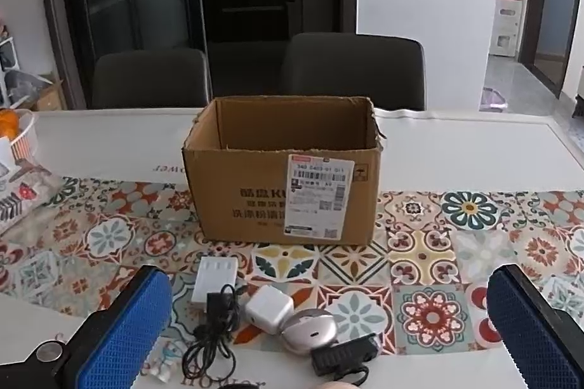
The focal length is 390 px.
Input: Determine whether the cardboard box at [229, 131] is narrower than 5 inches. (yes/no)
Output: No
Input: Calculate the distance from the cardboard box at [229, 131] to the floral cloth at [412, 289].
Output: It's about 14.1 inches.
